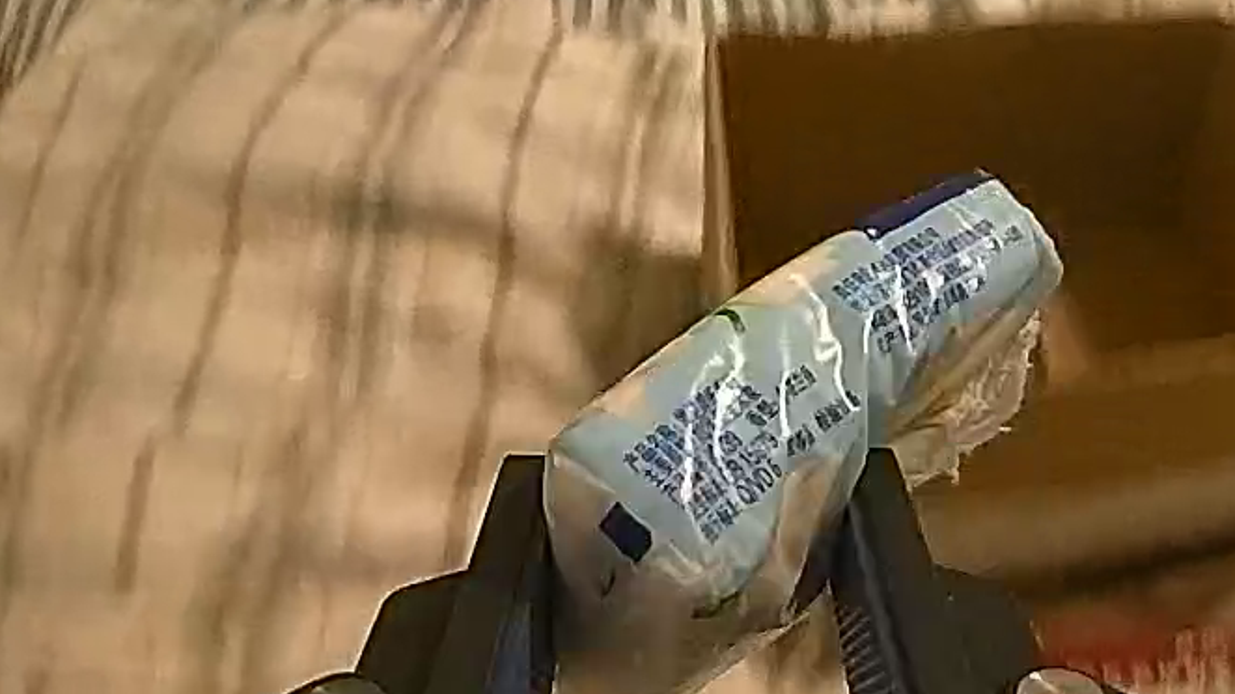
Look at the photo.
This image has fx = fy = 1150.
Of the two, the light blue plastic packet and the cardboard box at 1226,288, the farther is the cardboard box.
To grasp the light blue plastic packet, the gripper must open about 0.02 metres.
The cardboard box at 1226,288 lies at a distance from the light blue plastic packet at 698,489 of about 0.40 metres.
